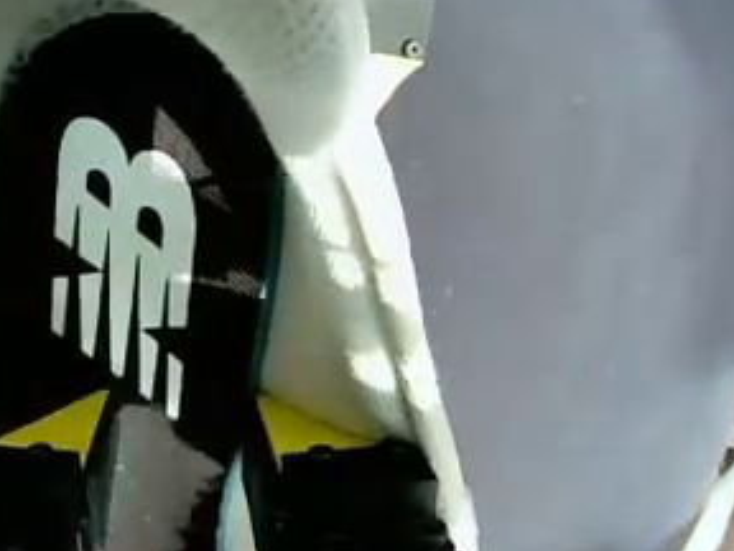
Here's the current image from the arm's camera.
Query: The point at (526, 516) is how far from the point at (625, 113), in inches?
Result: The distance separating the point at (625, 113) and the point at (526, 516) is roughly 6.8 inches.
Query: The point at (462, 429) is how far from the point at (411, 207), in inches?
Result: The distance separating the point at (411, 207) and the point at (462, 429) is roughly 3.3 inches.
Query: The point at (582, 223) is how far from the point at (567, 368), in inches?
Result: The distance separating the point at (567, 368) and the point at (582, 223) is roughly 2.3 inches.
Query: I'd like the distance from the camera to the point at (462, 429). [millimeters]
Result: The point at (462, 429) lies at roughly 192 millimeters from the camera.
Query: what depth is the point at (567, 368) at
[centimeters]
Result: Along the camera's viewing axis, the point at (567, 368) is 21.1 centimeters out.
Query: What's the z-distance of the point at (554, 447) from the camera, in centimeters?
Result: The range from the camera to the point at (554, 447) is 22.0 centimeters.
